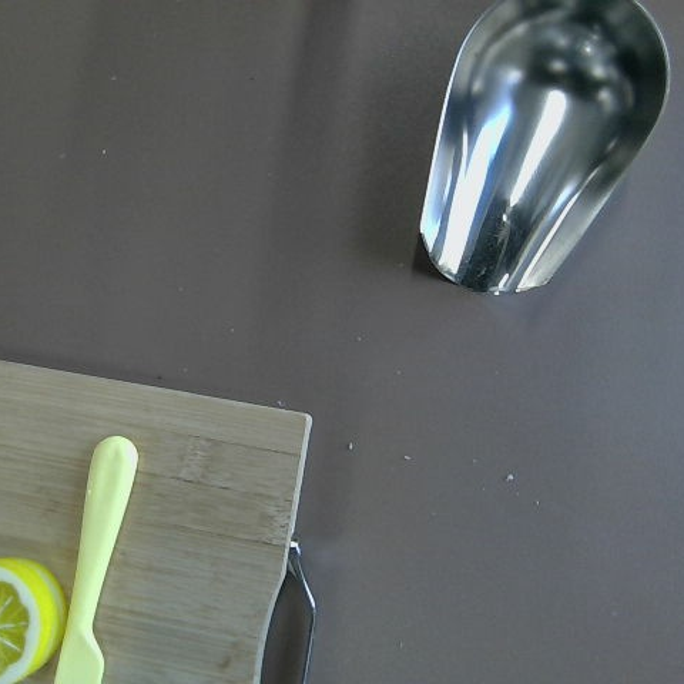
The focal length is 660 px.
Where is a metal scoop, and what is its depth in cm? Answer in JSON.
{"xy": [559, 89], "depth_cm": 32.4}
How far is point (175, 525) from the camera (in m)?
0.325
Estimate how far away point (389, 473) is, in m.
0.336
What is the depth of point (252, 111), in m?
0.360
